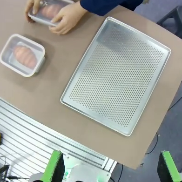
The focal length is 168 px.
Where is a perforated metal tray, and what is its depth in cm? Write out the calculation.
Position in the image: (117, 74)
Edges: (82, 57), (151, 93)
Apparent span = sqrt((151 - 82)^2 + (93 - 57)^2) = 78 px
True span: about 30.9 cm
Depth = focal length * true span / apparent span = 168 * 30.9 / 78 = 66.6 cm
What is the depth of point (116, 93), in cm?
65.1
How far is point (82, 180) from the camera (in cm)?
63.8
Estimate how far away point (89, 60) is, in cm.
64.2
